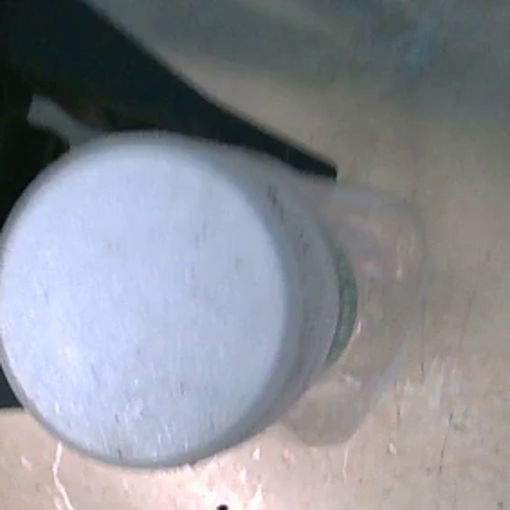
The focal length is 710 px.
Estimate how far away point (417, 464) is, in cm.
22.9
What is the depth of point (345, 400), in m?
0.236
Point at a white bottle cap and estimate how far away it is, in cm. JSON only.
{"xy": [139, 298], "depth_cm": 7.8}
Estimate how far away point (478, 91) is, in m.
0.216
